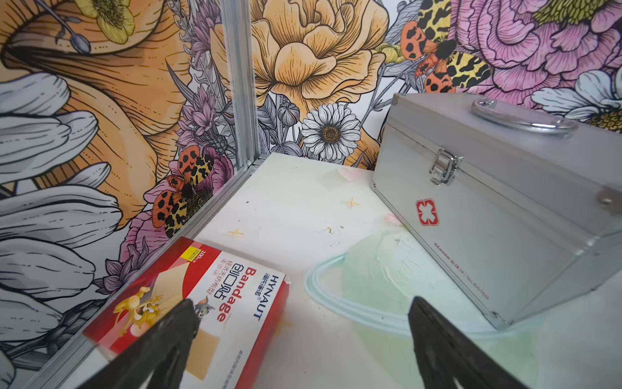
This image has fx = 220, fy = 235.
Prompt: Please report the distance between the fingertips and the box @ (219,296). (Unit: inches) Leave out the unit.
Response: 5.1

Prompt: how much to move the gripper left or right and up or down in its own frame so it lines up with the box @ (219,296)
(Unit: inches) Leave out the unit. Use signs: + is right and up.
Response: -3.0, -3.1

